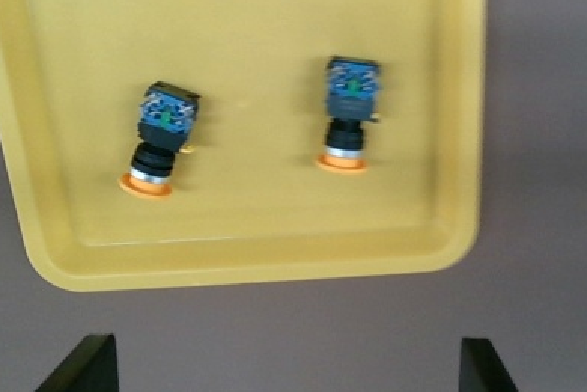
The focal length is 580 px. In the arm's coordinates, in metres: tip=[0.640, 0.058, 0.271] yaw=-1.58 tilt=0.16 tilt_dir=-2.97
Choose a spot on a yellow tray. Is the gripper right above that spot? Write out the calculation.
Yellow tray: at (228, 3)
Spot straight below the gripper: (303, 115)
Error right in the image ≈ -0.051 m
Error up in the image ≈ 0.082 m
Image right, in the arm's axes = (cos(yaw), sin(yaw)) = (cos(-1.58), sin(-1.58)) = (-0.009, -1.000)
Image up, in the arm's axes = (-sin(yaw), cos(yaw)) = (1.000, -0.009)
Move = error right · image right + error up · image up = -0.051 · (-0.009, -1.000) + 0.082 · (1.000, -0.009) = (0.082, 0.050) m
New position = tip + move = (0.640, 0.058) + (0.082, 0.050) = (0.722, 0.108) m
Distance to move = √(0.082² + 0.050²) = 0.096 m
Lined up (within 0.02 m)? 0.096 ≥ 0.02, so no
